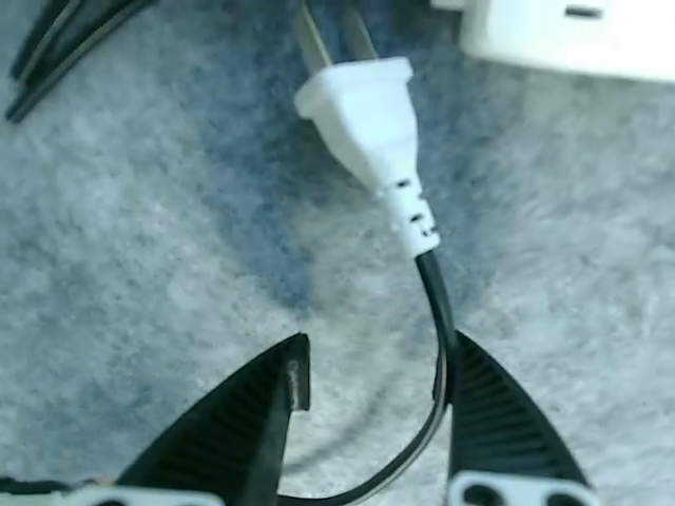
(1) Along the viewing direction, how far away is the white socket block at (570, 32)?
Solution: 0.088m
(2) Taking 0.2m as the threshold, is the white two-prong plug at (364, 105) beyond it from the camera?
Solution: nope
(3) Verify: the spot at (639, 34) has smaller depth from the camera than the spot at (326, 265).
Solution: yep
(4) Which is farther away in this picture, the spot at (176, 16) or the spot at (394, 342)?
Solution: the spot at (394, 342)
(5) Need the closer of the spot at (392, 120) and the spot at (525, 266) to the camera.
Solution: the spot at (392, 120)
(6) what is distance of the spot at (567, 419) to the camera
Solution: 0.147m
